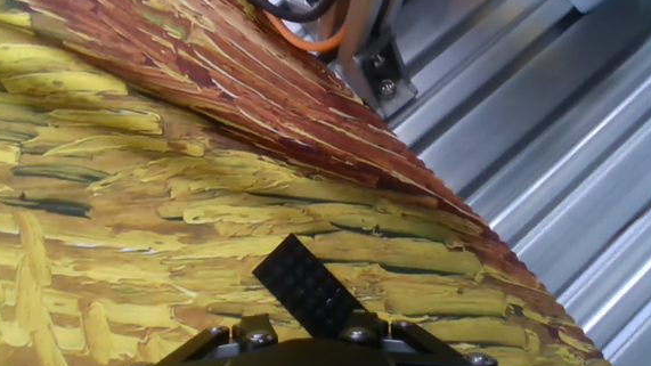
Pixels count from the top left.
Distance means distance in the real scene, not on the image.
The distance of point (x=461, y=327) from point (x=505, y=233) is about 6.1 cm.
Going straight from point (x=640, y=270) to point (x=466, y=146) covers 12.5 cm.
Measured from the camera, point (x=466, y=146) is 31.1 cm away.
